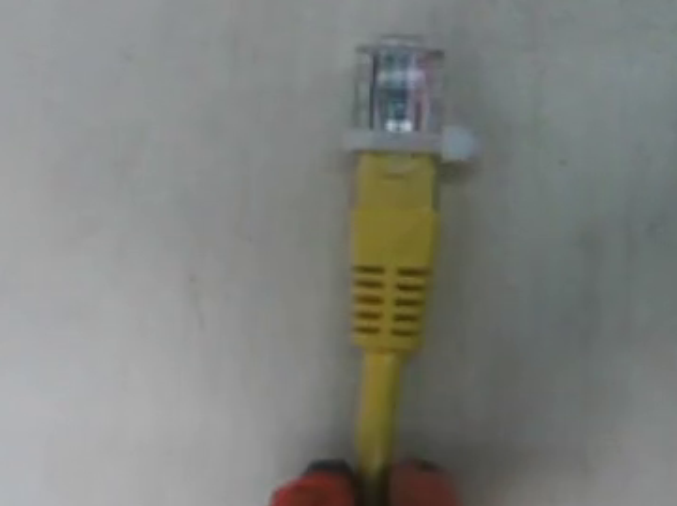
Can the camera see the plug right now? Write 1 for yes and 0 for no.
1
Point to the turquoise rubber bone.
Can't see any turquoise rubber bone
